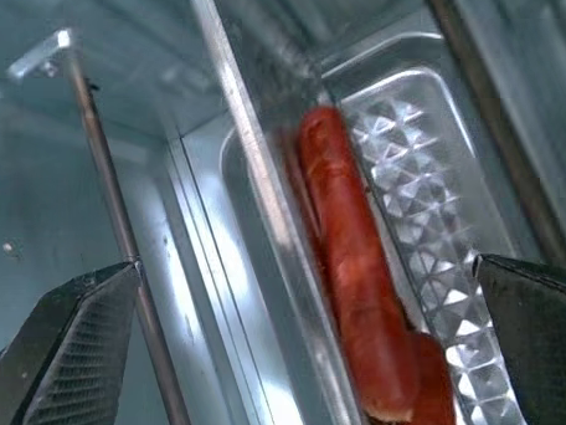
The silver sausage tray located at (430, 162) appears at a camera distance of 28 cm.
Of the surface at (5, 369) and the surface at (543, 292), the one nearer the lens is the surface at (5, 369).
The picture puts the surface at (431, 122) at a depth of 29 cm.
The z-distance from the camera to the surface at (104, 408) is 8 cm.
The z-distance from the camera to the surface at (515, 378) is 9 cm.
The distance from the camera to the surface at (500, 271) is 10 cm.
From the viewpoint of this photo, the surface at (118, 346) is 9 cm away.
